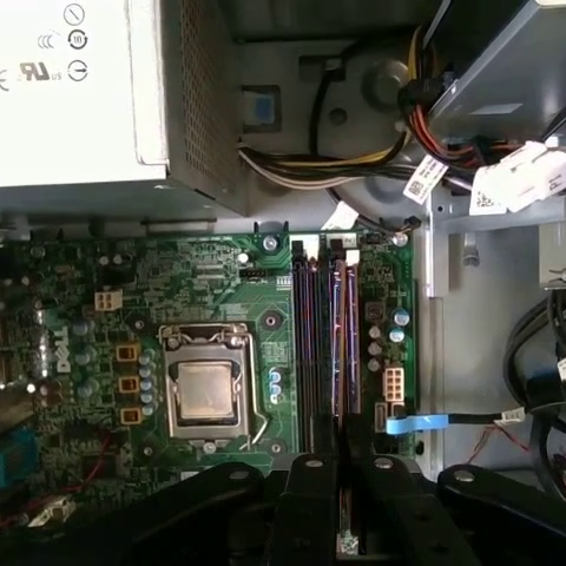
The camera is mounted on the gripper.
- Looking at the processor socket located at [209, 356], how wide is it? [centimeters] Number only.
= 5
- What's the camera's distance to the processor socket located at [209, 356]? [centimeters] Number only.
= 26
